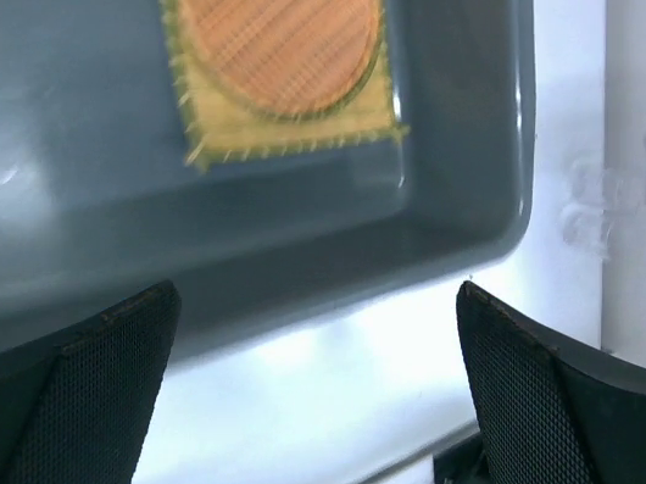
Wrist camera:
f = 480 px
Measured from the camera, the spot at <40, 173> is 37.2 centimetres away.
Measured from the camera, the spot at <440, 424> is 63.2 centimetres away.
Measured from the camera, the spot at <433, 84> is 46.2 centimetres away.
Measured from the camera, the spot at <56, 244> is 38.6 centimetres away.
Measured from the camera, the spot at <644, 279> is 69.9 centimetres away.
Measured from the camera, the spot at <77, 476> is 9.2 centimetres away.
